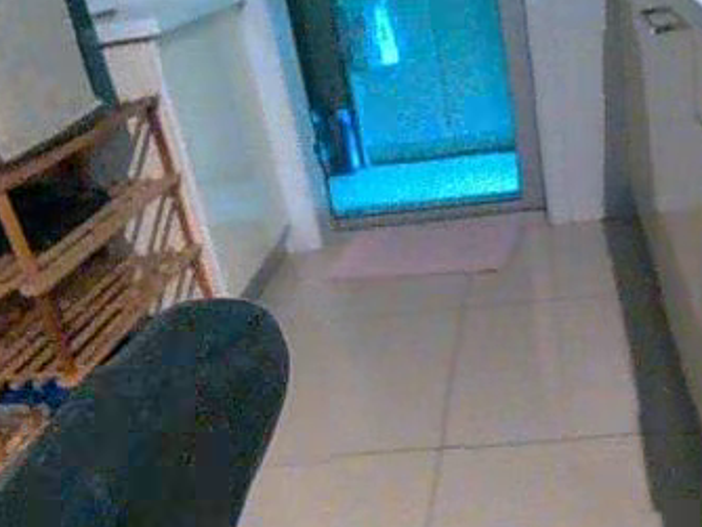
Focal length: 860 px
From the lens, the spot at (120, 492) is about 6.7cm away.
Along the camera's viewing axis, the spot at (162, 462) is 7.3cm out.
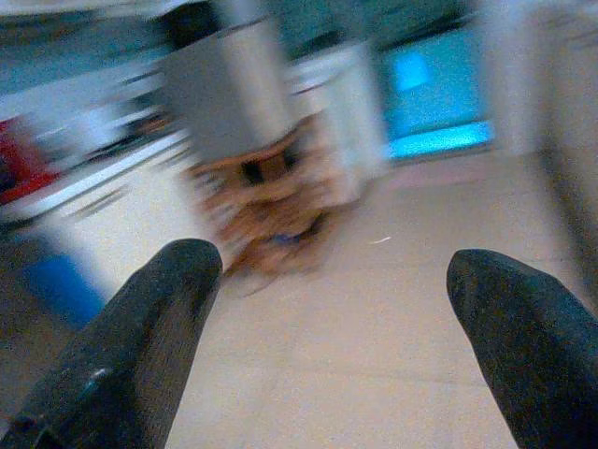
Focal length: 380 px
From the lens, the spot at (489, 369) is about 8.4cm away.
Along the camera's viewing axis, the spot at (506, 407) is 7.8cm out.
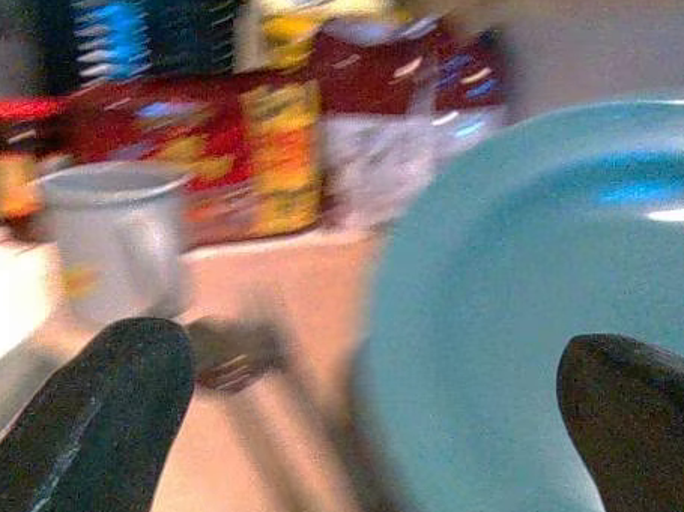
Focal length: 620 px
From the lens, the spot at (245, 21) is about 60.4cm away.
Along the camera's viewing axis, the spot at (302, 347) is 32.1cm out.
